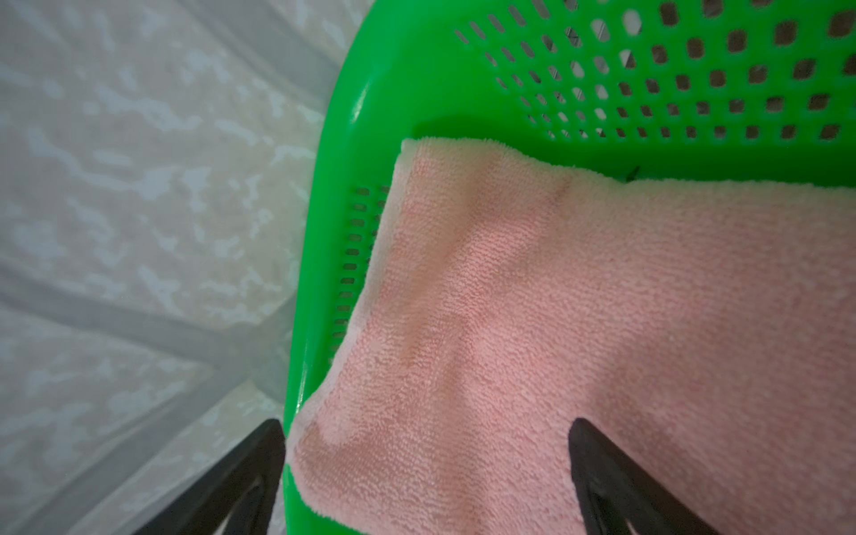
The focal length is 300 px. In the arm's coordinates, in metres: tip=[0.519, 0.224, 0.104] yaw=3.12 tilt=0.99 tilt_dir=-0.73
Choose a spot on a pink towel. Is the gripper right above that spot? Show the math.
Pink towel: at (652, 307)
Going straight down, the gripper lands at: (512, 404)
Offset right in the image ~ 0.050 m
Offset up in the image ~ 0.039 m
Image right, in the arm's axes = (cos(yaw), sin(yaw)) = (cos(3.12), sin(3.12)) = (-1.000, 0.022)
Image up, in the arm's axes = (-sin(yaw), cos(yaw)) = (-0.022, -1.000)
Move = offset right * image right + offset up * image up = 0.050 * (-1.000, 0.022) + 0.039 * (-0.022, -1.000) = (-0.051, -0.038) m
Goal = tip + move = (0.519, 0.224) + (-0.051, -0.038) = (0.468, 0.186) m
Length of the move = sqrt((-0.051)**2 + (-0.038)**2) = 0.064 m
Lined up (within 0.02 m)? 0.064 >= 0.02, so no
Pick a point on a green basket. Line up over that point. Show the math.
Green basket: at (693, 90)
Going straight down, the gripper lands at: (512, 404)
Offset right in the image ~ 0.066 m
Offset up in the image ~ 0.094 m
Image right, in the arm's axes = (cos(yaw), sin(yaw)) = (cos(3.12), sin(3.12)) = (-1.000, 0.022)
Image up, in the arm's axes = (-sin(yaw), cos(yaw)) = (-0.022, -1.000)
Move = offset right * image right + offset up * image up = 0.066 * (-1.000, 0.022) + 0.094 * (-0.022, -1.000) = (-0.068, -0.093) m
Goal = tip + move = (0.519, 0.224) + (-0.068, -0.093) = (0.451, 0.131) m
Length of the move = sqrt((-0.068)**2 + (-0.093)**2) = 0.115 m
Lined up before the move (within 0.02 m)? 0.115 >= 0.02, so no
